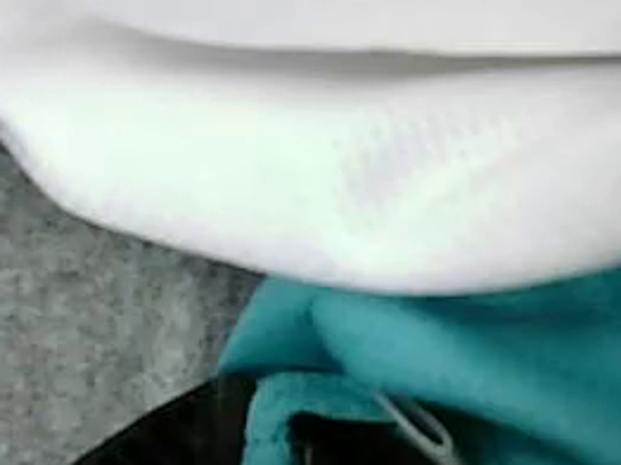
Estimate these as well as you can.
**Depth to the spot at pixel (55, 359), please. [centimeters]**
About 12.3 centimeters from the camera.

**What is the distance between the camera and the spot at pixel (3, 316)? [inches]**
Somewhere near 4.8 inches.

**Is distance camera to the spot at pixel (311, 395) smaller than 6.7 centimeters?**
no

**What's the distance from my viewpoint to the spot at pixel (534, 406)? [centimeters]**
It's roughly 10.3 centimeters from the lens.

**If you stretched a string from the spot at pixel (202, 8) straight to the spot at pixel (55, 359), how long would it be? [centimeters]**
Best guess: 4.3 centimeters.

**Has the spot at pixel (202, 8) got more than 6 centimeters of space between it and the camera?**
yes

